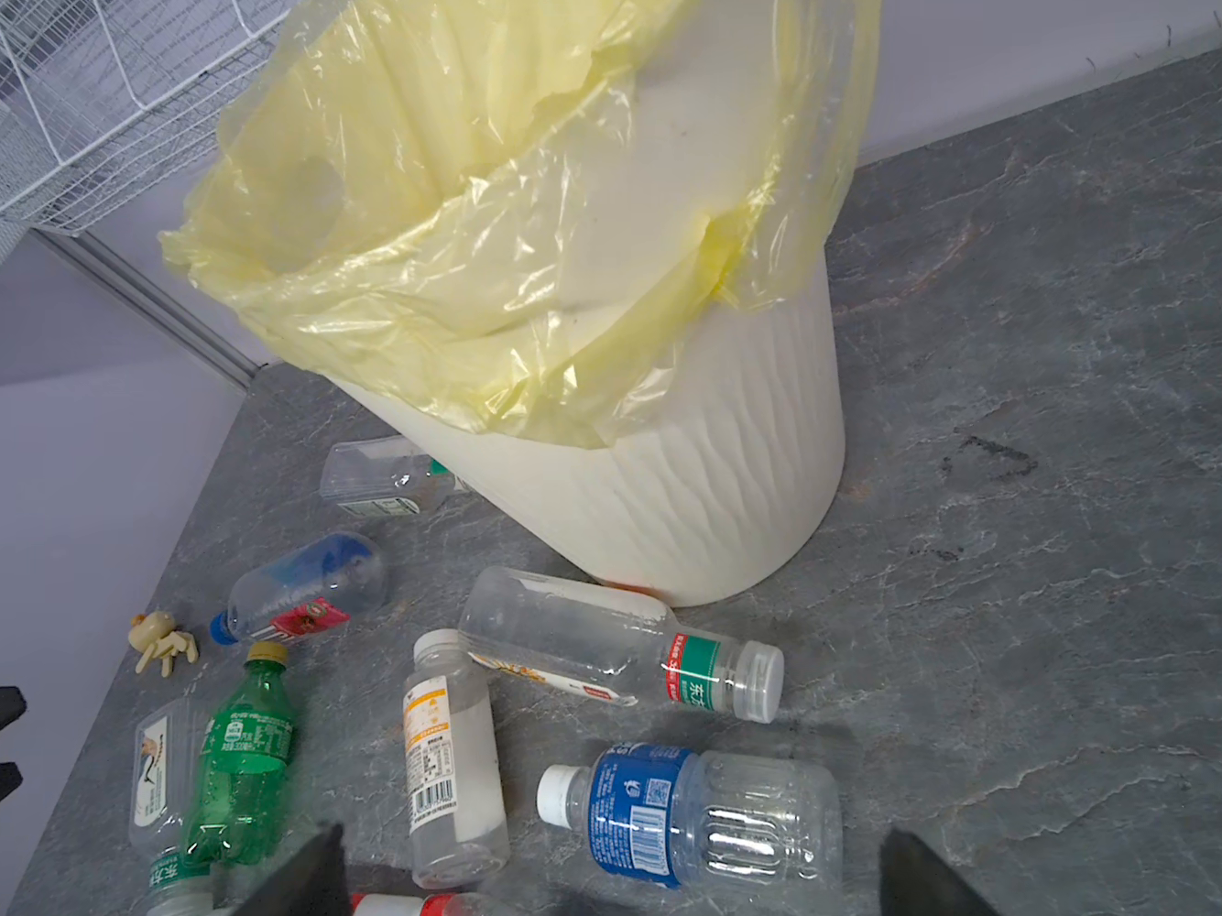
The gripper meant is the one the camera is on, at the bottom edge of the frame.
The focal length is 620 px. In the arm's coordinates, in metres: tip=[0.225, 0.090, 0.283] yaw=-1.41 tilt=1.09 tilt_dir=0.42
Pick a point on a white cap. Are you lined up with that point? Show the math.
White cap: at (763, 660)
Spot straight below the gripper: (850, 911)
Error right in the picture ≈ -0.018 m
Error up in the picture ≈ 0.109 m
Picture right, in the arm's axes = (cos(yaw), sin(yaw)) = (cos(-1.41), sin(-1.41)) = (0.160, -0.987)
Picture up, in the arm's axes = (-sin(yaw), cos(yaw)) = (0.987, 0.160)
Move = error right · picture right + error up · picture up = -0.018 · (0.160, -0.987) + 0.109 · (0.987, 0.160) = (0.105, 0.035) m
Goal = tip + move = (0.225, 0.090) + (0.105, 0.035) = (0.330, 0.125) m
Distance to move = √(0.105² + 0.035²) = 0.111 m
Lined up (within 0.02 m)? 0.111 ≥ 0.02, so no
